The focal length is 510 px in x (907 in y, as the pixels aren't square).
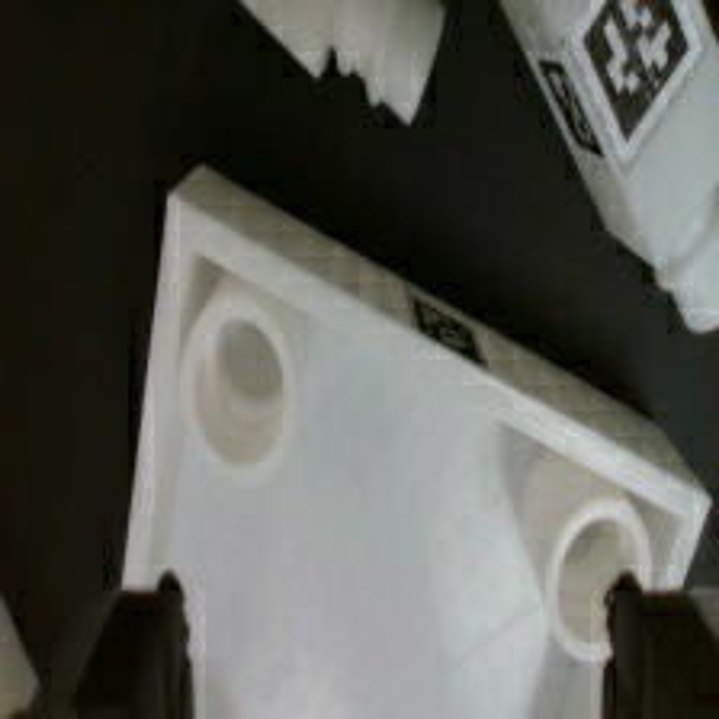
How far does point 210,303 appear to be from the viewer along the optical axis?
13.8cm

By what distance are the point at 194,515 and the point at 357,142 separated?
92 mm

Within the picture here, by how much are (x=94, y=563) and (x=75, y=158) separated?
0.08 metres

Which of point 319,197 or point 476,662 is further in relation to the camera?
point 476,662

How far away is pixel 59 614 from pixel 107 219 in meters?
0.09

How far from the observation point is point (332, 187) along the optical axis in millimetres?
162

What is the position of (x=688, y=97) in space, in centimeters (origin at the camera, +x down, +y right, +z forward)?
(-3.7, 8.4, 13.1)

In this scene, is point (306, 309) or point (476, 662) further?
point (476, 662)

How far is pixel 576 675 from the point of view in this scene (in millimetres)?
193

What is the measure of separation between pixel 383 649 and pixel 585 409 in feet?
0.29

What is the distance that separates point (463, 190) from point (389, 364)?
0.131ft

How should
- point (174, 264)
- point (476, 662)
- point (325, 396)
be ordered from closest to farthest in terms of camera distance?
point (174, 264)
point (325, 396)
point (476, 662)

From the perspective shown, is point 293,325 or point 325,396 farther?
point 325,396

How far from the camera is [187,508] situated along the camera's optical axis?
17.8cm

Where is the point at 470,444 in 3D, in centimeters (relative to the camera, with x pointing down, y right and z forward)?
(1.8, 3.7, 17.7)

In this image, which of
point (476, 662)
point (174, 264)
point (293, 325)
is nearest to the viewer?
point (174, 264)

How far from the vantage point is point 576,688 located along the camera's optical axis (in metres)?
0.19

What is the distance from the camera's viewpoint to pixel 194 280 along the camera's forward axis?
140mm

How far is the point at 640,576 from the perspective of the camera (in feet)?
0.52

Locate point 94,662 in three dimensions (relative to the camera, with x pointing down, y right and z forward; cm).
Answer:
(2.4, -3.7, 6.9)

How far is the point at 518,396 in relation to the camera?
14.3 cm

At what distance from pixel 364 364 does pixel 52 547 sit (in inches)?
4.64

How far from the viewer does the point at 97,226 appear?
0.16m
